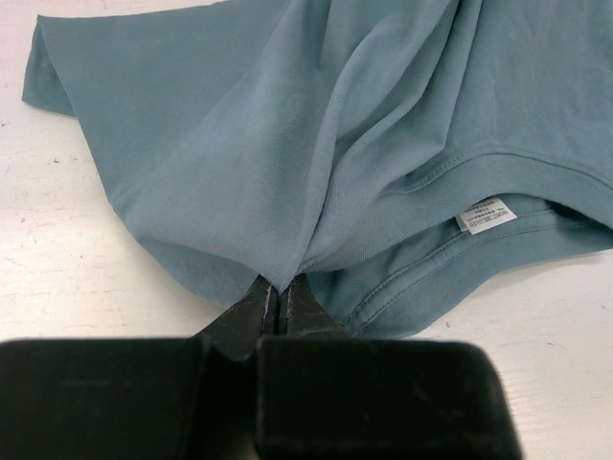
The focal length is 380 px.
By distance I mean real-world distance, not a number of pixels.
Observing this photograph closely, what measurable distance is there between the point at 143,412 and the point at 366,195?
13.4cm

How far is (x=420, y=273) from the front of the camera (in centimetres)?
20.1

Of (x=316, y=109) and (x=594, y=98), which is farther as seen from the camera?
(x=594, y=98)

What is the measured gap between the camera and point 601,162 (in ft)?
0.681

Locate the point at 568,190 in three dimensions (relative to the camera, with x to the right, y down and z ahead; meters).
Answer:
(0.146, -0.024, 0.202)

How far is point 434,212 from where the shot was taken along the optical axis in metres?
0.183

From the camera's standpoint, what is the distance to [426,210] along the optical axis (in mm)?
182

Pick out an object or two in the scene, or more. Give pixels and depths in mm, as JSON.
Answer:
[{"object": "t-shirt", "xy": [288, 144], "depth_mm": 160}, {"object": "table", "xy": [57, 260], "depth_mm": 234}]

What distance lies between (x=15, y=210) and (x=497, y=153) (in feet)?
0.953

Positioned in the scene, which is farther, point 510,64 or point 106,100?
point 106,100

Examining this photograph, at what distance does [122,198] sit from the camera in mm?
220

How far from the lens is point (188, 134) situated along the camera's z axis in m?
0.221

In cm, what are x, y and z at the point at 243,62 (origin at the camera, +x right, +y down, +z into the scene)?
(-3.5, -10.7, 23.4)

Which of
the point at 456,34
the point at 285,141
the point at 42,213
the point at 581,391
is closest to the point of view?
the point at 285,141

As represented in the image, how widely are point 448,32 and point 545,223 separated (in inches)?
4.64

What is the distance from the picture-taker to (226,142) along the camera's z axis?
187mm

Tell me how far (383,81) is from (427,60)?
32mm

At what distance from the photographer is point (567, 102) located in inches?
8.56
